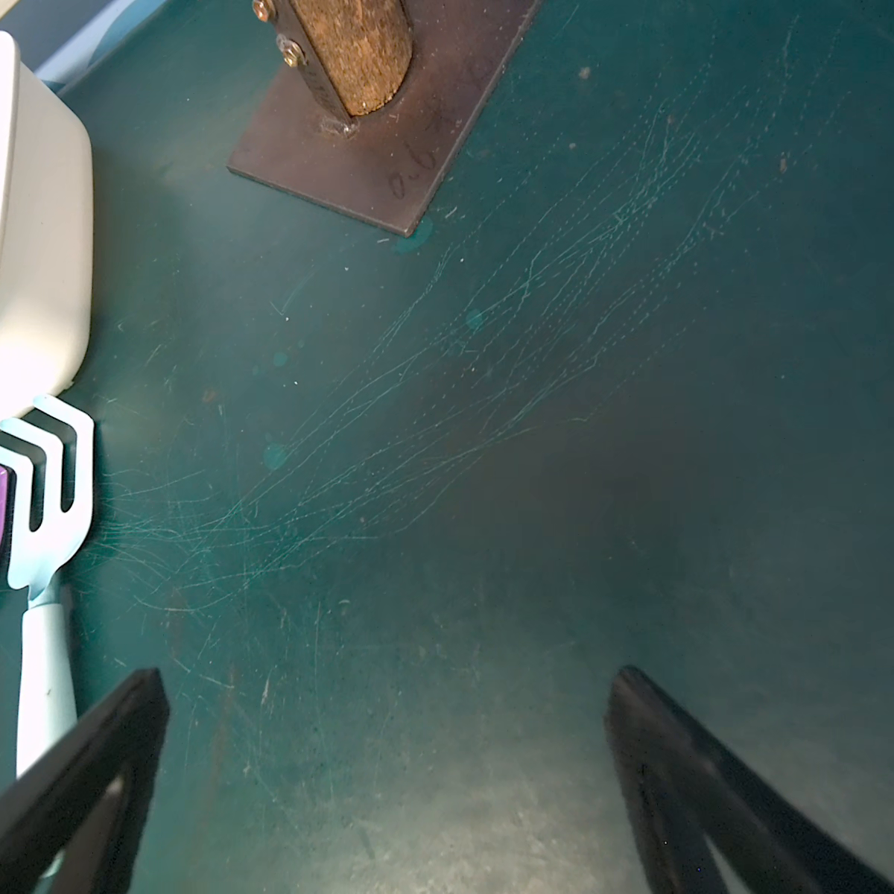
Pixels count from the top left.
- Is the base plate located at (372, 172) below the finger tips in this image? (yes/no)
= No
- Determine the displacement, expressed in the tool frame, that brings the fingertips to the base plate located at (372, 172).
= 0.1 in left / 3.2 in up / 8.9 in forward
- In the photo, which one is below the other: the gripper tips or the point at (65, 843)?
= The point at (65, 843)
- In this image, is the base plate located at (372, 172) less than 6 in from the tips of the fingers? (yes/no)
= No
